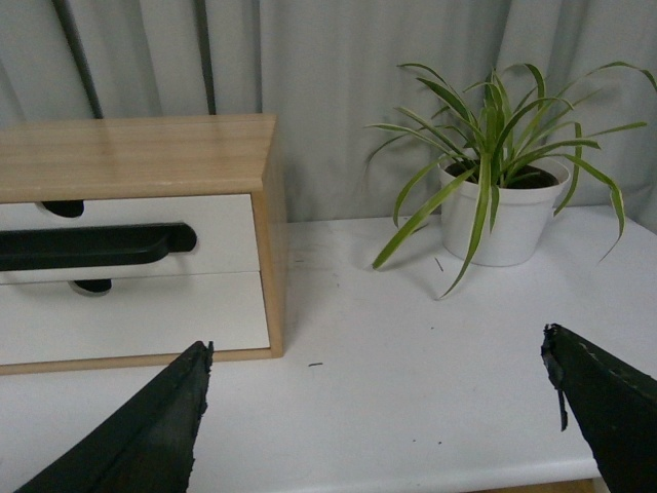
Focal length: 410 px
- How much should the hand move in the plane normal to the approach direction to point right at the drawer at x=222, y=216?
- 0.102 m left / 0.083 m down
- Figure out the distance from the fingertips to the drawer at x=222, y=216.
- 0.281 m
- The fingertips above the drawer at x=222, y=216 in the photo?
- no
